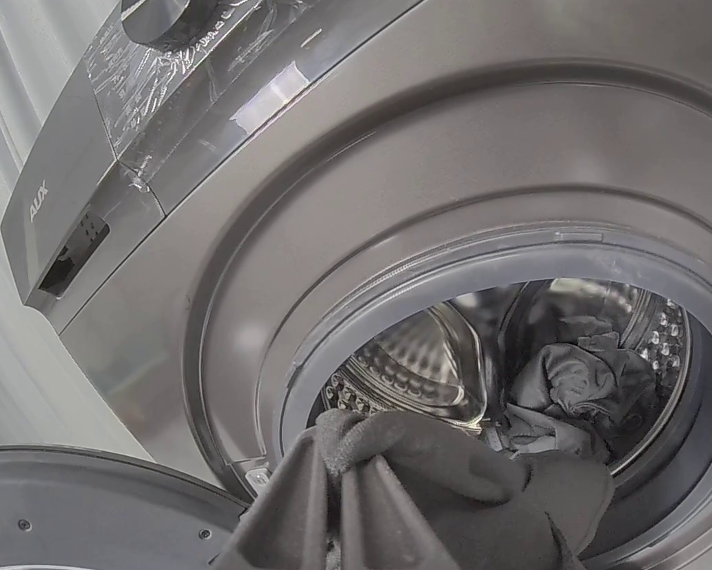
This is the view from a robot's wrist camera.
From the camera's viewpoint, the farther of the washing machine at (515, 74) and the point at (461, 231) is the point at (461, 231).
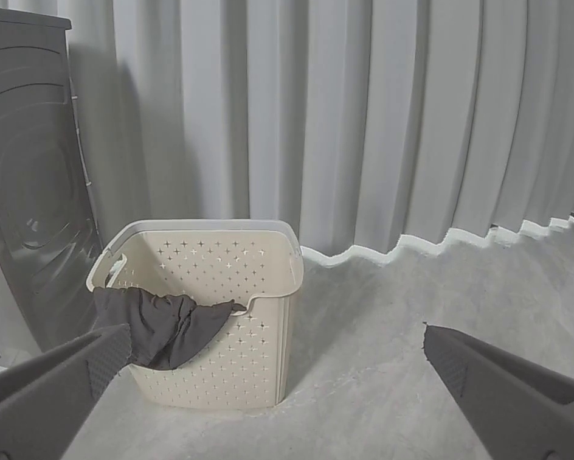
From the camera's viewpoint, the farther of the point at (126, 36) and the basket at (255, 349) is the point at (126, 36).
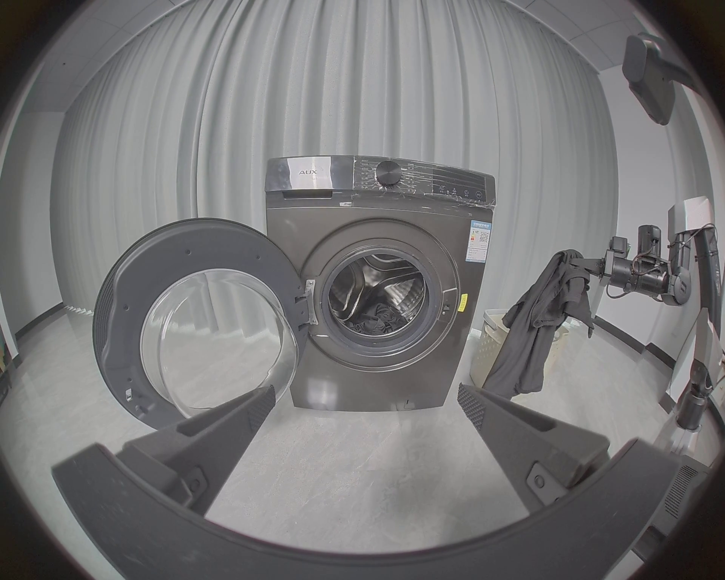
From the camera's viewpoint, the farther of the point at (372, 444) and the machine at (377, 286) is the machine at (377, 286).
